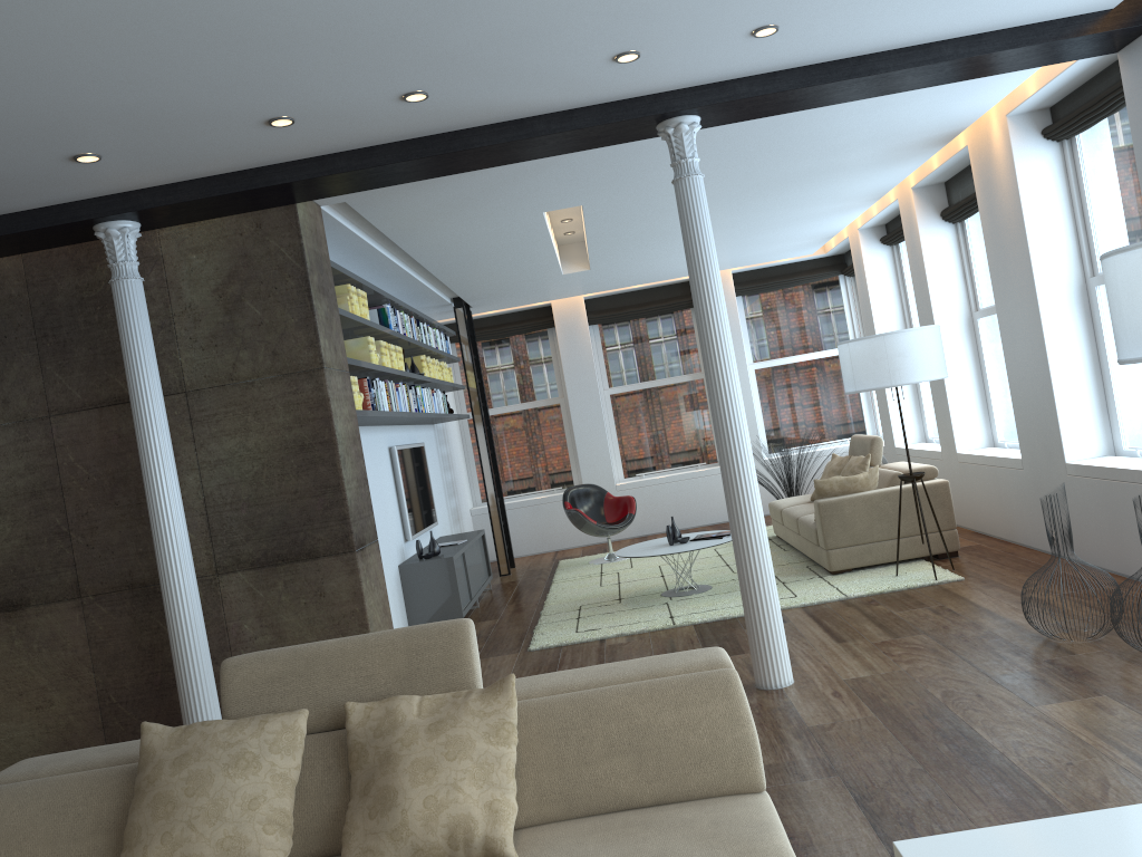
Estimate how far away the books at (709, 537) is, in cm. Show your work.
Edges: (689, 540), (729, 536)
True size ≈ 32.0 cm
Size in pixels = sqrt((729 - 689)^2 + (540 - 536)^2) = 40 px
Focal length ≈ 990 px
Distance = focal length * true size / size in pixels = 990 * 32.0 / 40 = 792.0 cm
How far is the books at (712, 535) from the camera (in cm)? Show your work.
Edges: (689, 540), (728, 536)
True size ≈ 31.6 cm
Size in pixels = sqrt((728 - 689)^2 + (540 - 536)^2) = 39 px
Distance = focal length * true size / size in pixels = 990 * 31.6 / 39 = 802.2 cm
